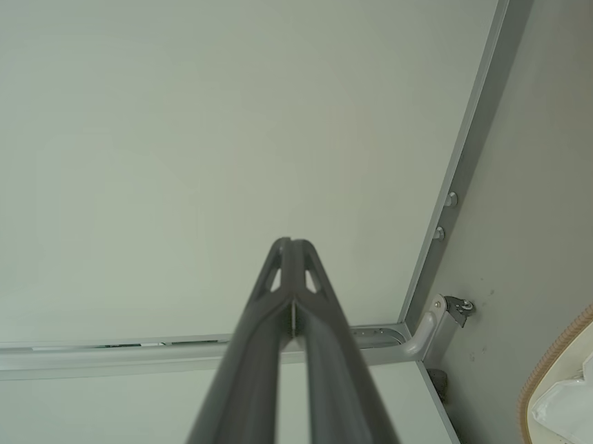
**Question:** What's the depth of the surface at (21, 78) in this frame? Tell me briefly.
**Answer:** The depth of the surface at (21, 78) is 518 millimetres.

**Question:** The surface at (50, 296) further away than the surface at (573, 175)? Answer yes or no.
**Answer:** yes

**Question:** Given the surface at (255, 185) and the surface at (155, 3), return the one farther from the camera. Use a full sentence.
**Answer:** Given the surface at (255, 185) and the surface at (155, 3), the farther one from the lens is the surface at (255, 185).

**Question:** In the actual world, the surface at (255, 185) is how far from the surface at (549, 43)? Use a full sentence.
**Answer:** The 3D distance between the surface at (255, 185) and the surface at (549, 43) comes to 564 millimetres.

